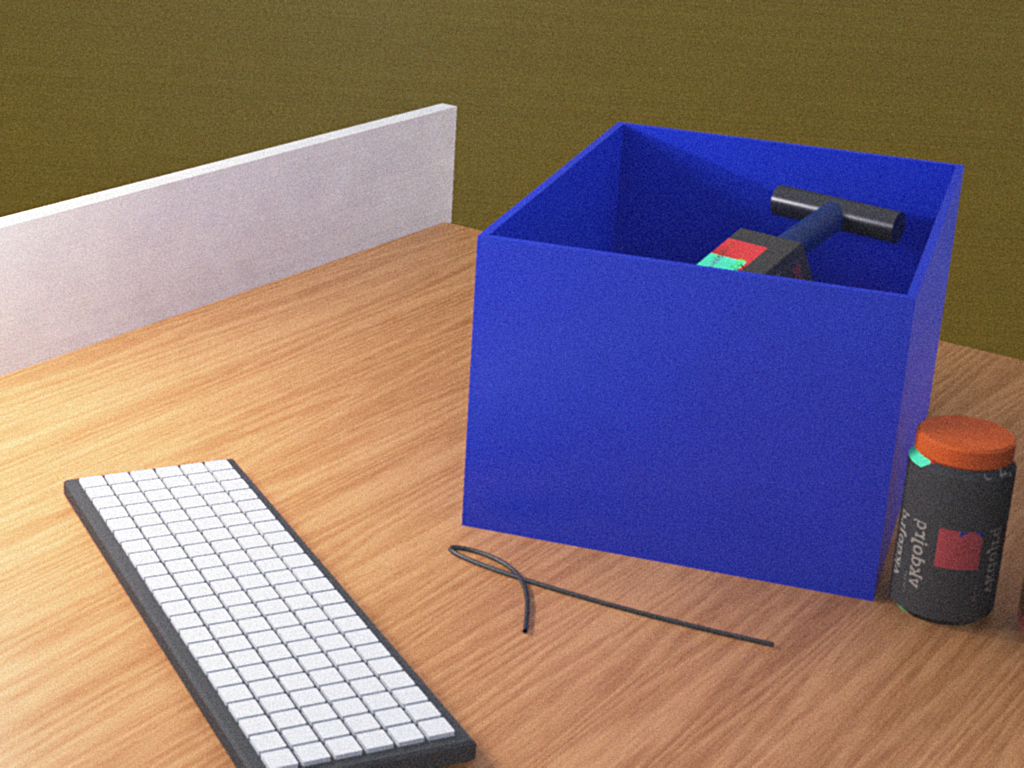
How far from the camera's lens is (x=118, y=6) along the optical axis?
371.7 centimetres

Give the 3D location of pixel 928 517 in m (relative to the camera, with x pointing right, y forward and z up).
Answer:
(0.276, 1.260, -0.089)

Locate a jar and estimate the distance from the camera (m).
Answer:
[953, 519], 1.252 m

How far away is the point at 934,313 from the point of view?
1.502 meters

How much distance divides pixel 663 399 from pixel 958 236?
2644 millimetres

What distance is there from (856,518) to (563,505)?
8.19 inches

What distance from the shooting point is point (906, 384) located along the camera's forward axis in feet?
4.216

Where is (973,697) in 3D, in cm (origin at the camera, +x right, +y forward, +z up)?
(29.0, 119.4, -19.7)

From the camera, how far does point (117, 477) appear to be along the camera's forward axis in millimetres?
1390

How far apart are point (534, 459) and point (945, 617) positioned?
30.4 centimetres

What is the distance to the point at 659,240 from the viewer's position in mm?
1688

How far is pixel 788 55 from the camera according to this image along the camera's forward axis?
369.9 centimetres

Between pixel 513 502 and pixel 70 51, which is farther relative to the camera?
pixel 70 51

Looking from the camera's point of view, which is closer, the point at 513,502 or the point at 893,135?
the point at 513,502

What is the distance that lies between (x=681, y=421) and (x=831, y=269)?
15.61 inches

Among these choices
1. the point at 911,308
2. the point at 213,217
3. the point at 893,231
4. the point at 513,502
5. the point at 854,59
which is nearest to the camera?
the point at 911,308

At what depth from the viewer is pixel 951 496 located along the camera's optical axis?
1247 mm

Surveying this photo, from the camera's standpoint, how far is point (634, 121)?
3.757 meters
